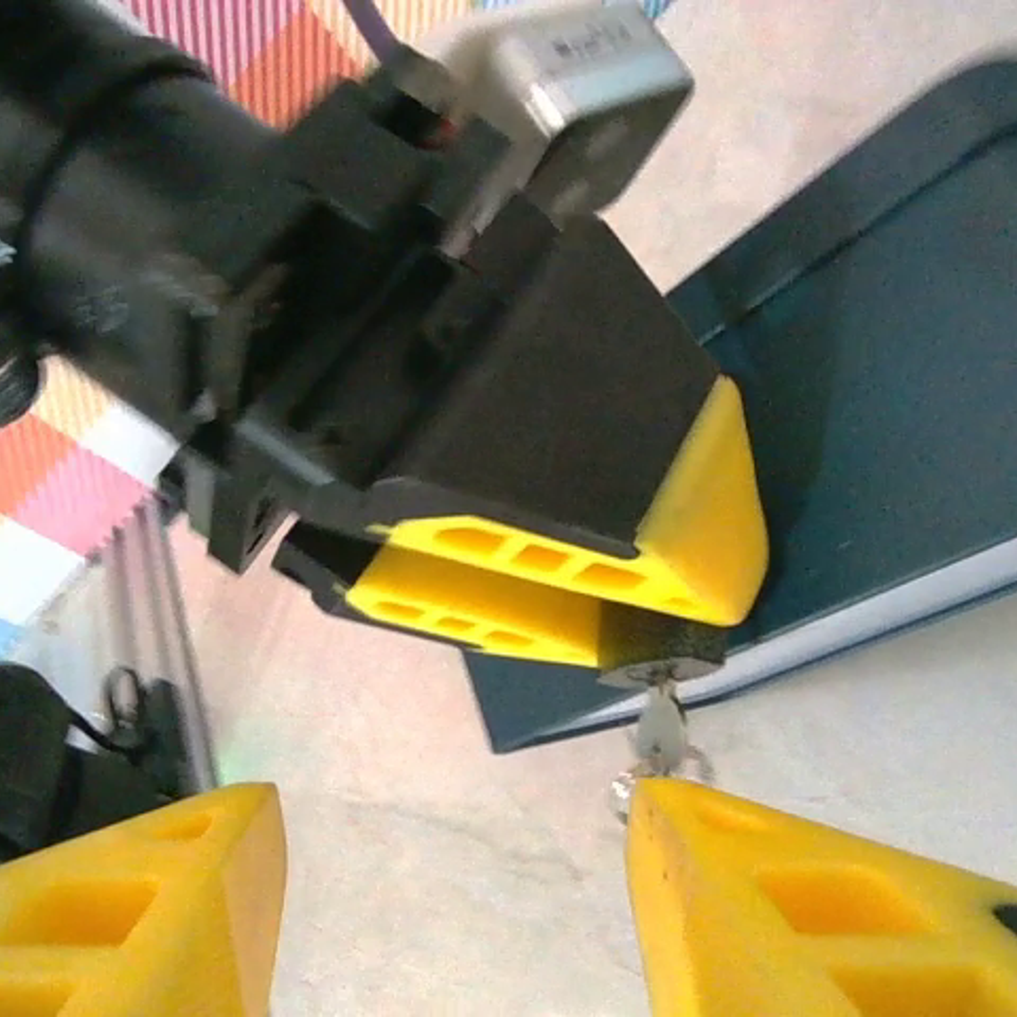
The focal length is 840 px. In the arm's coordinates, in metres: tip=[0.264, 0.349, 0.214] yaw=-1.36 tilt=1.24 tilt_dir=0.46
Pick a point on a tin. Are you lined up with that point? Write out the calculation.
Tin: pixel (958, 363)
Where the gripper would land if lowered straight down: below the image
Error right in the image ≈ 0.071 m
Error up in the image ≈ 0.074 m
Image right, in the arm's axes = (cos(yaw), sin(yaw)) = (cos(-1.36), sin(-1.36)) = (0.209, -0.978)
Image up, in the arm's axes = (-sin(yaw), cos(yaw)) = (0.978, 0.209)
Move = error right × image right + error up × image up = 0.071 × (0.209, -0.978) + 0.074 × (0.978, 0.209) = (0.087, -0.054) m
Target = tip + move = (0.264, 0.349) + (0.087, -0.054) = (0.351, 0.295) m
Distance to move = √(0.087² + (-0.054)²) = 0.102 m
Lined up (within 0.02 m)? 0.102 ≥ 0.02, so no
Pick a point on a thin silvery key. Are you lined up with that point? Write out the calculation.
Thin silvery key: pixel (659, 729)
Where the gripper would land if lowered straight down: below the image
Error right in the image ≈ 0.004 m
Error up in the image ≈ 0.033 m
Image right, in the arm's axes = (cos(yaw), sin(yaw)) = (cos(-1.36), sin(-1.36)) = (0.209, -0.978)
Image up, in the arm's axes = (-sin(yaw), cos(yaw)) = (0.978, 0.209)
Move = error right × image right + error up × image up = 0.004 × (0.209, -0.978) + 0.033 × (0.978, 0.209) = (0.033, 0.003) m
Target = tip + move = (0.264, 0.349) + (0.033, 0.003) = (0.297, 0.352) m
Distance to move = √(0.033² + 0.003²) = 0.033 m
Lined up (within 0.02 m)? 0.033 ≥ 0.02, so no
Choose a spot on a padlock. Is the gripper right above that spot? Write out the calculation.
Padlock: pixel (670, 653)
Where the gripper would land if lowered straight down: below the image
Error right in the image ≈ 0.012 m
Error up in the image ≈ 0.040 m
Image right, in the arm's axes = (cos(yaw), sin(yaw)) = (cos(-1.36), sin(-1.36)) = (0.209, -0.978)
Image up, in the arm's axes = (-sin(yaw), cos(yaw)) = (0.978, 0.209)
Move = error right × image right + error up × image up = 0.012 × (0.209, -0.978) + 0.040 × (0.978, 0.209) = (0.042, -0.003) m
Target = tip + move = (0.264, 0.349) + (0.042, -0.003) = (0.306, 0.346) m
Distance to move = √(0.042² + (-0.003)²) = 0.042 m
Lined up (within 0.02 m)? 0.042 ≥ 0.02, so no
